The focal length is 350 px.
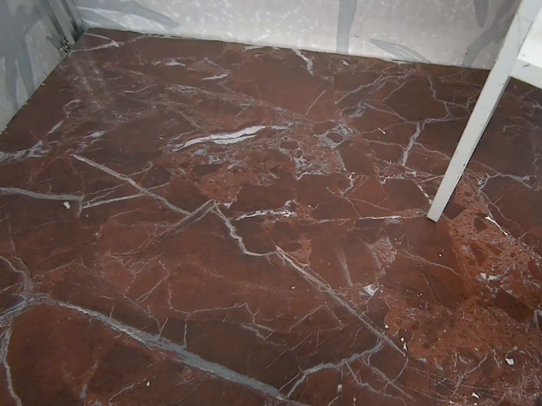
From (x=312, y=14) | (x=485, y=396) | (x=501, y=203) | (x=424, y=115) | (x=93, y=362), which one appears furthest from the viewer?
(x=312, y=14)

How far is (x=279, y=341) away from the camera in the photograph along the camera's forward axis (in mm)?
268

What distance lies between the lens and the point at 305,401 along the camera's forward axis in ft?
0.786

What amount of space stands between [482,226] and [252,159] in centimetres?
25.0

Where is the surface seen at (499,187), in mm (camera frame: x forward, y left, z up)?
(344, -255, 18)

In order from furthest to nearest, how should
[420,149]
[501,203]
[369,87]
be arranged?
[369,87] → [420,149] → [501,203]

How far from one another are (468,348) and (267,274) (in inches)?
6.93

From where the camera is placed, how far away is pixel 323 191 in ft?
1.173

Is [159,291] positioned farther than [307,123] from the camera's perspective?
No

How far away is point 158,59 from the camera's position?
0.516 metres

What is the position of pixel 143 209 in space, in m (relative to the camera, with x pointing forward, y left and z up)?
(0.360, 0.111, -0.008)

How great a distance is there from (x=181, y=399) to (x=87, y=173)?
9.20 inches

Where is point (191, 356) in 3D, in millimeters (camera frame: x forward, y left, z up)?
(270, 55, -106)

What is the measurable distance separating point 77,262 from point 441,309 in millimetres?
305

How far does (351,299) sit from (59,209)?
0.271 m

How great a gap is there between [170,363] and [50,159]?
0.243 metres

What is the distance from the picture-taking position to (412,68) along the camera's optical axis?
1.610 feet

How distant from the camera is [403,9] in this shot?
0.497 m

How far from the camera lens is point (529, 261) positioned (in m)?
0.284

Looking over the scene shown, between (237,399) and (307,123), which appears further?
(307,123)

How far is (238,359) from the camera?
264 millimetres

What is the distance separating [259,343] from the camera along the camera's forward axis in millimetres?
270

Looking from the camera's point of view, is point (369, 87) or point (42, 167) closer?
point (42, 167)
